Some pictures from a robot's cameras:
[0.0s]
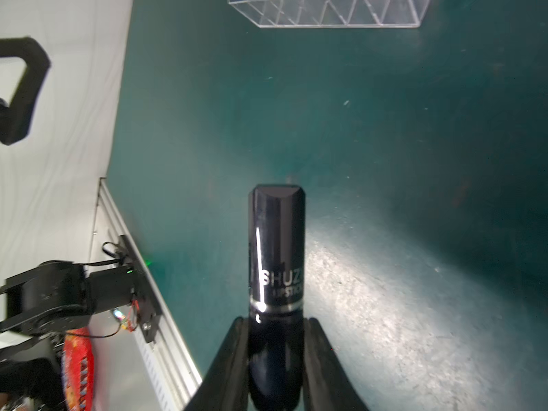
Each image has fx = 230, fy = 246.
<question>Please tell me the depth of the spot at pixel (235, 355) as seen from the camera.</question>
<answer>2.7 in.</answer>
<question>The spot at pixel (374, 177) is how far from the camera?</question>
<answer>6.1 in.</answer>
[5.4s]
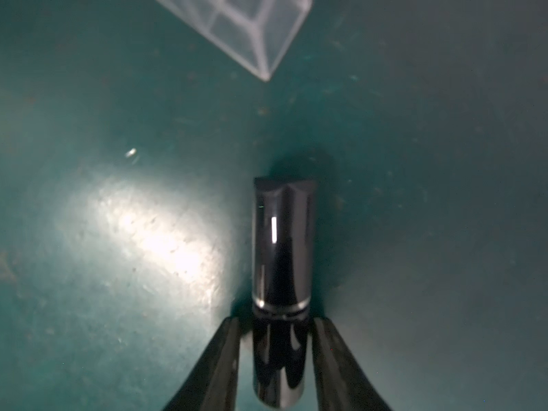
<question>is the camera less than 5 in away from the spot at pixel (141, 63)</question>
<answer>Yes.</answer>
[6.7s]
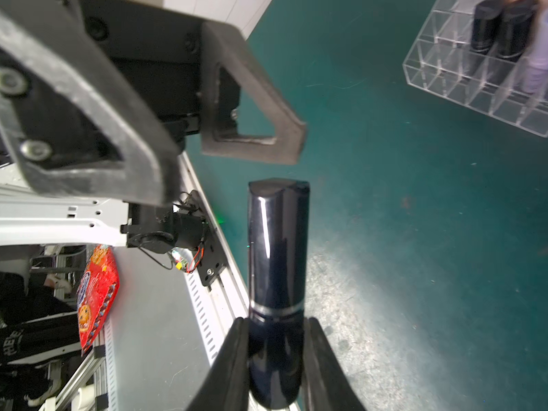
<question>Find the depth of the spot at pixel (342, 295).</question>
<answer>11.5 in.</answer>
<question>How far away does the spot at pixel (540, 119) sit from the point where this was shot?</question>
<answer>8.8 in.</answer>
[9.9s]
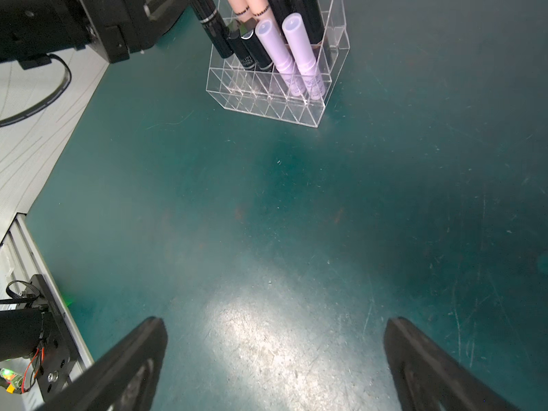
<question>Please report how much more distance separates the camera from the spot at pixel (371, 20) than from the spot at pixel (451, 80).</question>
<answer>2.0 in.</answer>
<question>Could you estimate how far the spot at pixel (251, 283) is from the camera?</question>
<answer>9.6 in.</answer>
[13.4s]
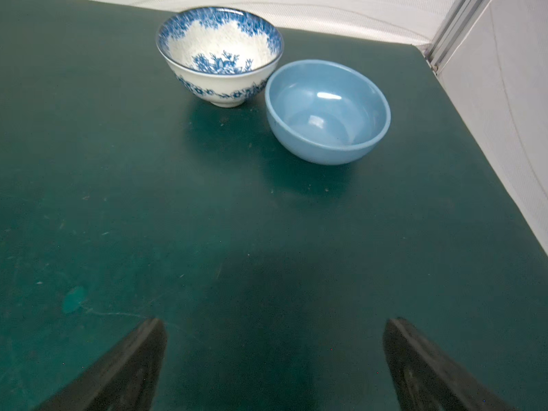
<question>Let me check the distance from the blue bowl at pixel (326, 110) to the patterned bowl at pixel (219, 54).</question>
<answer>5.4 in.</answer>
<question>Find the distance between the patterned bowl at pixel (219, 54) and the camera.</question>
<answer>10.3 in.</answer>
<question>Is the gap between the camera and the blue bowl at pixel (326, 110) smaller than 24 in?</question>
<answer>Yes.</answer>
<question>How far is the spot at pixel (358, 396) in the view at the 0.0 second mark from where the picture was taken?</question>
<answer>2.5 in.</answer>
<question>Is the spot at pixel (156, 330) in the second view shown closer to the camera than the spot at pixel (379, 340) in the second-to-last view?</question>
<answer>Yes.</answer>
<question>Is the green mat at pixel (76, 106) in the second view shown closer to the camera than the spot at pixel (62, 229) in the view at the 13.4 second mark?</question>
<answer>Yes.</answer>
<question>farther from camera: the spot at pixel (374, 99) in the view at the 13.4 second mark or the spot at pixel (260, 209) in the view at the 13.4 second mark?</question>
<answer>The spot at pixel (374, 99) in the view at the 13.4 second mark.</answer>
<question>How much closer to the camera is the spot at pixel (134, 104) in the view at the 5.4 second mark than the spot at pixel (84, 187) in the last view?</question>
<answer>4.2 in.</answer>
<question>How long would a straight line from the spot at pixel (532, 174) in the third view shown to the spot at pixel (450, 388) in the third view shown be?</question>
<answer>7.9 in.</answer>
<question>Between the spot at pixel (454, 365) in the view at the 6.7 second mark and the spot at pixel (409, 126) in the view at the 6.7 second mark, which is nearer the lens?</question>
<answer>The spot at pixel (454, 365) in the view at the 6.7 second mark.</answer>
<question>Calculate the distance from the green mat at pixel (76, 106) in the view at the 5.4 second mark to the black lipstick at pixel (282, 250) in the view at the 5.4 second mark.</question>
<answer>3.5 in.</answer>
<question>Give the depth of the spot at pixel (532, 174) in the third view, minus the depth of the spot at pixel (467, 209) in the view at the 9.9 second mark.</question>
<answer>1.3 in.</answer>
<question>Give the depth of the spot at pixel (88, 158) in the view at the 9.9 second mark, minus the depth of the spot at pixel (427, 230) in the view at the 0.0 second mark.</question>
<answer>12.3 in.</answer>
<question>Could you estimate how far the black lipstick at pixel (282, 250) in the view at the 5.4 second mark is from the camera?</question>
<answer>3.0 in.</answer>
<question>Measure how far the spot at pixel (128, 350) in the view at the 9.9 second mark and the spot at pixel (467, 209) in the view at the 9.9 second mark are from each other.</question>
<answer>9.1 in.</answer>
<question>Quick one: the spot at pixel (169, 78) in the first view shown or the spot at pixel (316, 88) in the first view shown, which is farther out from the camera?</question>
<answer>The spot at pixel (169, 78) in the first view shown.</answer>
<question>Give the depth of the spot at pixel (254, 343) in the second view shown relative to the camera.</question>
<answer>3.5 in.</answer>
